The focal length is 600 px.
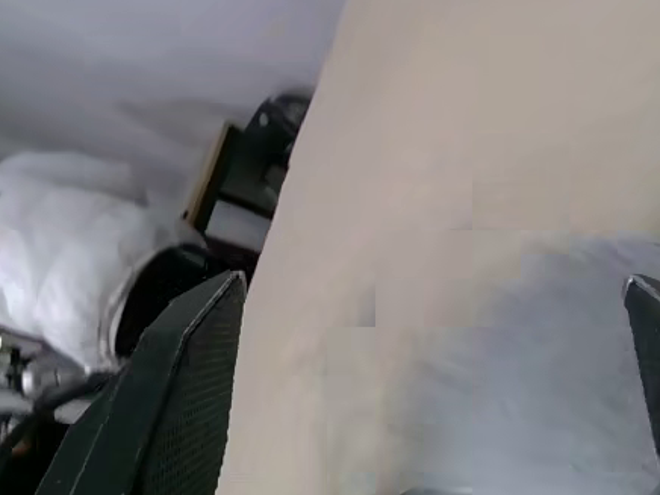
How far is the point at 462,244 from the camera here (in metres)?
0.298

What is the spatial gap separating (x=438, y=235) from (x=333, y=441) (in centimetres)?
14.1

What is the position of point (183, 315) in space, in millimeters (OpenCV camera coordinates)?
(-21, 10, 88)

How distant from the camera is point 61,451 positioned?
70mm

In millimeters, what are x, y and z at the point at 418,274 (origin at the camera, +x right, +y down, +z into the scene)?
(49, 15, 331)

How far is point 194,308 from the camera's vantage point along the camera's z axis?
0.298 feet

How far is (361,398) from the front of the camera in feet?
1.150

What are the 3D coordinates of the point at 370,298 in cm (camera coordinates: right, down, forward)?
(2.6, 3.3, 38.6)

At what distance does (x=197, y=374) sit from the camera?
0.083 meters

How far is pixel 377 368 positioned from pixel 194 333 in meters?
0.268

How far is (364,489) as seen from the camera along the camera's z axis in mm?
309

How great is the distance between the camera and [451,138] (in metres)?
0.349

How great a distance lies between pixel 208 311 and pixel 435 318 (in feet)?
0.725

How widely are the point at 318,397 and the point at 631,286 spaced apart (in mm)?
334

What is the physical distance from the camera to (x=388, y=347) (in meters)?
0.337

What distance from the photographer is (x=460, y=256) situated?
29.6cm
